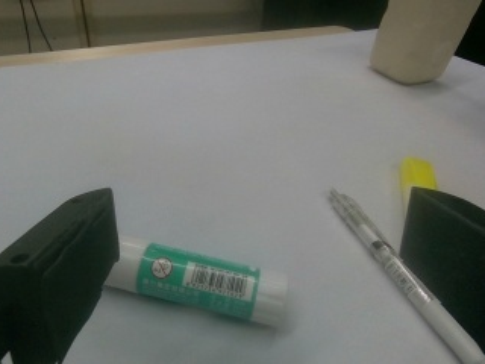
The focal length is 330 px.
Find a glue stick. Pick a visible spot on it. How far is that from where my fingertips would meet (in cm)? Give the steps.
Where the fingertips would meet: pixel (255, 204), depth ≈ 11.4 cm
Glue stick: pixel (164, 272), depth ≈ 15.5 cm
Ahead = object depth - fingertip depth = 15.5 - 11.4 = 4.1 cm
Right of the fingertips ≈ -3.9 cm
Down from the fingertips ≈ 3.5 cm
Straight-line distance = √(ahead² + right² + down²) = √(4.1² + (-3.9)² + 3.5²) = 6.7 cm
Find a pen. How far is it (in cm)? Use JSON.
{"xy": [431, 310], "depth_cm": 17.1}
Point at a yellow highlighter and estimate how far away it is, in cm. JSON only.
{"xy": [417, 170], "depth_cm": 25.9}
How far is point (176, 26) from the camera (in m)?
1.580
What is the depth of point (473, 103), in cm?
40.7
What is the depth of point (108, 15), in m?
1.382
